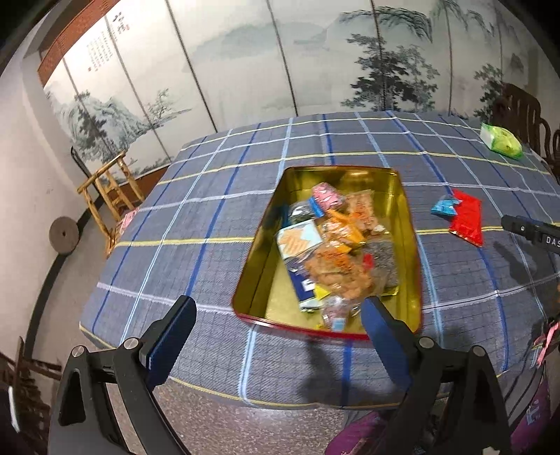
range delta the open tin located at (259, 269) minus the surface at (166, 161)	-1.150 m.
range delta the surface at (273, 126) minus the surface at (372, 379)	0.433 m.
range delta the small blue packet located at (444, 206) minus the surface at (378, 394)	0.094 m.
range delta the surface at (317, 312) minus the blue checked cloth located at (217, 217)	-0.142 m.
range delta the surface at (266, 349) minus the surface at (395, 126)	-0.256 m.
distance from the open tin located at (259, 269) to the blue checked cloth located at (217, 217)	0.154 m.
